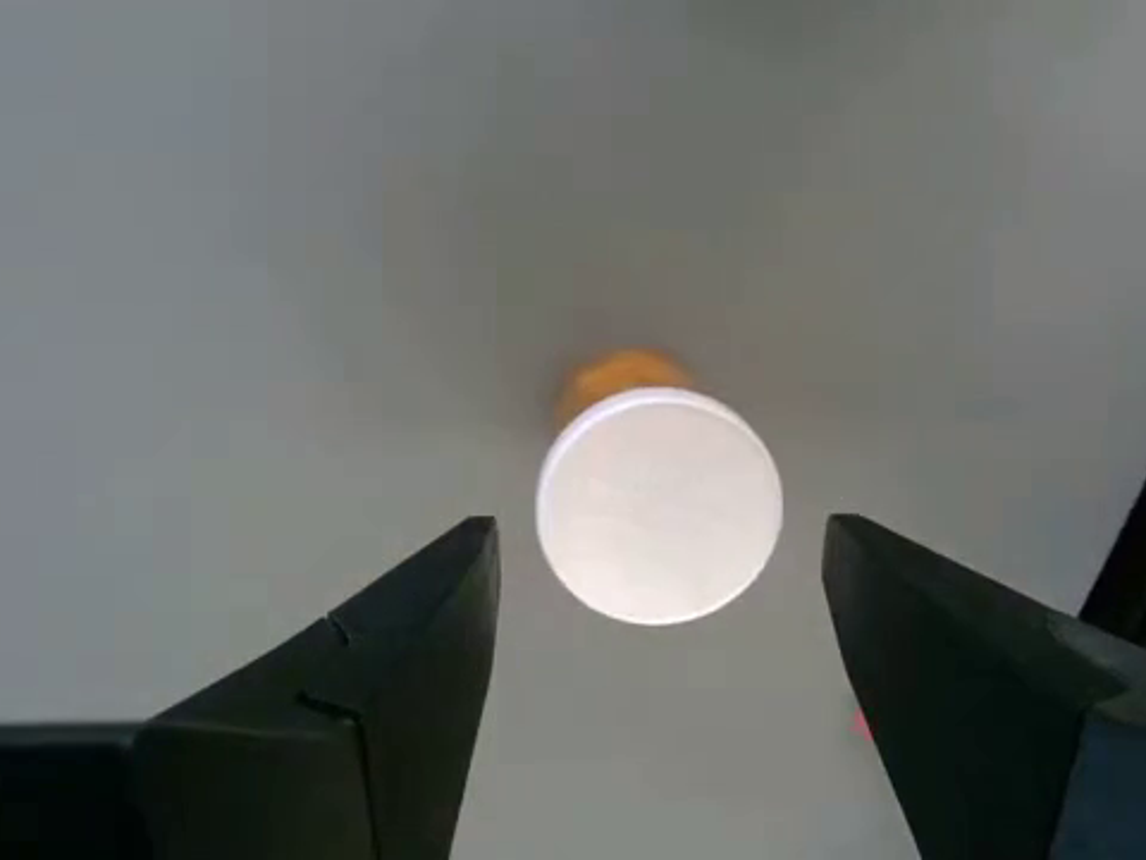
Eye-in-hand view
The true width of the orange bottle is 4.6 cm.
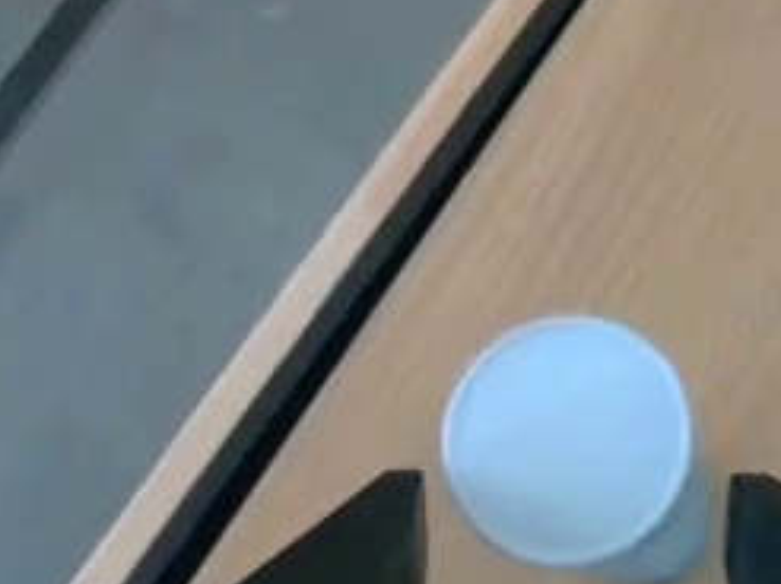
The true width of the white-capped bottle is 2.6 cm.
